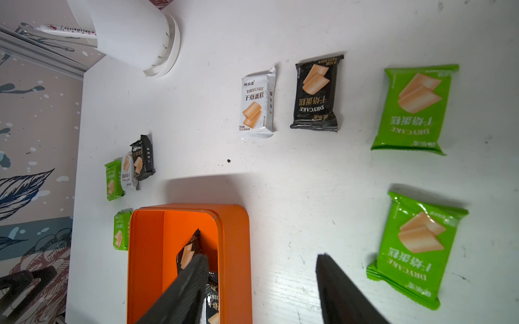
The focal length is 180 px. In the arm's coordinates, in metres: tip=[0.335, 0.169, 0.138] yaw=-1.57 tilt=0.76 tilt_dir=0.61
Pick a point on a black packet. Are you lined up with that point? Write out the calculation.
Black packet: at (314, 116)
Where the gripper would land, going straight down: (315, 223)
Error right in the image ~ 0.007 m
Error up in the image ~ 0.110 m
Image right, in the arm's axes = (cos(yaw), sin(yaw)) = (cos(-1.57), sin(-1.57)) = (0.001, -1.000)
Image up, in the arm's axes = (-sin(yaw), cos(yaw)) = (1.000, 0.001)
Move = error right * image right + error up * image up = 0.007 * (0.001, -1.000) + 0.110 * (1.000, 0.001) = (0.110, -0.007) m
Goal = tip + move = (0.335, 0.169) + (0.110, -0.007) = (0.445, 0.162) m
Length of the move = sqrt(0.110**2 + (-0.007)**2) = 0.110 m
Lined up (within 0.02 m)? 0.110 >= 0.02, so no
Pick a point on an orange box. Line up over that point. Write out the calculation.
Orange box: at (163, 226)
Where the gripper would land, going straight down: (315, 223)
Error right in the image ~ -0.271 m
Error up in the image ~ -0.030 m
Image right, in the arm's axes = (cos(yaw), sin(yaw)) = (cos(-1.57), sin(-1.57)) = (0.001, -1.000)
Image up, in the arm's axes = (-sin(yaw), cos(yaw)) = (1.000, 0.001)
Move = error right * image right + error up * image up = -0.271 * (0.001, -1.000) + (-0.030) * (1.000, 0.001) = (-0.030, 0.271) m
Goal = tip + move = (0.335, 0.169) + (-0.030, 0.271) = (0.305, 0.440) m
Length of the move = sqrt((-0.030)**2 + 0.271**2) = 0.273 m
Lined up before moving (within 0.02 m)? 0.273 >= 0.02, so no
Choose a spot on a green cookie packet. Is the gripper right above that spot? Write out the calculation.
Green cookie packet: at (114, 188)
Where the gripper would land, going straight down: (315, 223)
Error right in the image ~ -0.432 m
Error up in the image ~ 0.033 m
Image right, in the arm's axes = (cos(yaw), sin(yaw)) = (cos(-1.57), sin(-1.57)) = (0.001, -1.000)
Image up, in the arm's axes = (-sin(yaw), cos(yaw)) = (1.000, 0.001)
Move = error right * image right + error up * image up = -0.432 * (0.001, -1.000) + 0.033 * (1.000, 0.001) = (0.033, 0.432) m
Goal = tip + move = (0.335, 0.169) + (0.033, 0.432) = (0.368, 0.601) m
Length of the move = sqrt(0.033**2 + 0.432**2) = 0.433 m
Lined up (within 0.02 m)? 0.433 >= 0.02, so no
